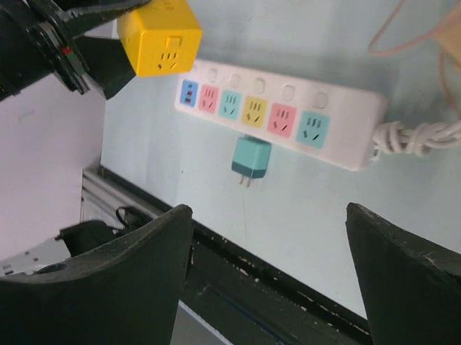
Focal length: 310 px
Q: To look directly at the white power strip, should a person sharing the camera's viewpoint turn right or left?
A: right
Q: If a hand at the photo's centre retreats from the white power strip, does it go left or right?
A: left
